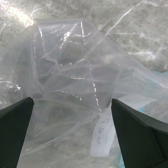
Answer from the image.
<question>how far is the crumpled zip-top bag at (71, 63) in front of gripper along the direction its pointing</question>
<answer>Roughly 5.5 centimetres.</answer>
